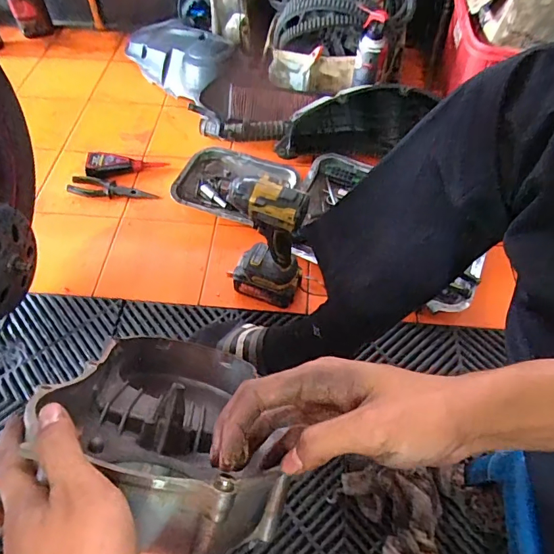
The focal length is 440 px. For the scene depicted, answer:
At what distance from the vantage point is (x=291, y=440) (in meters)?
0.316

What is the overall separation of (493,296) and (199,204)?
1.996 ft

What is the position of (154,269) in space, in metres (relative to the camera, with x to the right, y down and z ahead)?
(-0.254, -0.015, 0.900)

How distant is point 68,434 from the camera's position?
218 mm

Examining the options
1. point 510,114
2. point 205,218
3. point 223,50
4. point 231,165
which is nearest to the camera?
point 510,114

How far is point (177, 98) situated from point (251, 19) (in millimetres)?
299

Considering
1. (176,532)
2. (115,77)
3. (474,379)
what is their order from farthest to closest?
(115,77), (474,379), (176,532)

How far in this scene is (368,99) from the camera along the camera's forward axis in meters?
0.977

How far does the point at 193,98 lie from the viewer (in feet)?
3.633

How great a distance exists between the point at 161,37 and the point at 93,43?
31.4 cm

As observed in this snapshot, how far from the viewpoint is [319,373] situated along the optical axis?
257 mm

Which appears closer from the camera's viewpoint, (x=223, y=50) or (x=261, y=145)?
(x=261, y=145)

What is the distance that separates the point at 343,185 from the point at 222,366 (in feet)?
1.710

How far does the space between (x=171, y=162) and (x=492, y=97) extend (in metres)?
0.777

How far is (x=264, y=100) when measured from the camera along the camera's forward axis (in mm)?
1111

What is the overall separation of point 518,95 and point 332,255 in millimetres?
302

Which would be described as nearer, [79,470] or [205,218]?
[79,470]

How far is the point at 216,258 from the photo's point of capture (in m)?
0.870

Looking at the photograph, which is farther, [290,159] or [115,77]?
[115,77]

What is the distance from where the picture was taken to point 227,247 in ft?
2.910

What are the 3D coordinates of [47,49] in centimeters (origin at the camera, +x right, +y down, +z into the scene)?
(-71.4, -70.7, 136.0)

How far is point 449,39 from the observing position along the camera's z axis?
48.53 inches

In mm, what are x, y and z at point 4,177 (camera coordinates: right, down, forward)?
(-468, -171, 747)
